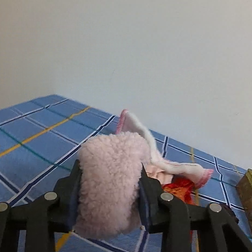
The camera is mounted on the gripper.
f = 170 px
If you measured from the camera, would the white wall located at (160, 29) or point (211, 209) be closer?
Point (211, 209)

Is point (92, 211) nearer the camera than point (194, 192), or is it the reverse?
Point (92, 211)

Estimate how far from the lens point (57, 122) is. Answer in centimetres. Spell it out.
Thirty-six centimetres

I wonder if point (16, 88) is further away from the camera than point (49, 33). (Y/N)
Y

